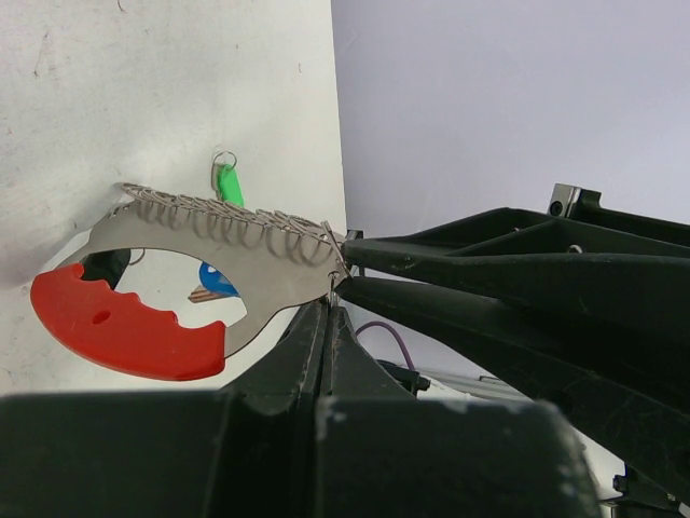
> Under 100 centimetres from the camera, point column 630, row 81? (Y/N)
Y.
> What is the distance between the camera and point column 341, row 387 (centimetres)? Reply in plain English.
Estimated at 7.8 centimetres.
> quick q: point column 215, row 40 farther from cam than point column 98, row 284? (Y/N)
Y.
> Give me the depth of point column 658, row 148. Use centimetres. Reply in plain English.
It's about 50.5 centimetres away.
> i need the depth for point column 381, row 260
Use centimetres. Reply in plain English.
I'd say 14.0 centimetres.
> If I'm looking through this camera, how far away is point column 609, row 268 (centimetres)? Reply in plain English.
Close to 11.2 centimetres.
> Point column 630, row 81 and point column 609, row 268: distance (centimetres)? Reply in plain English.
Just about 49.6 centimetres.
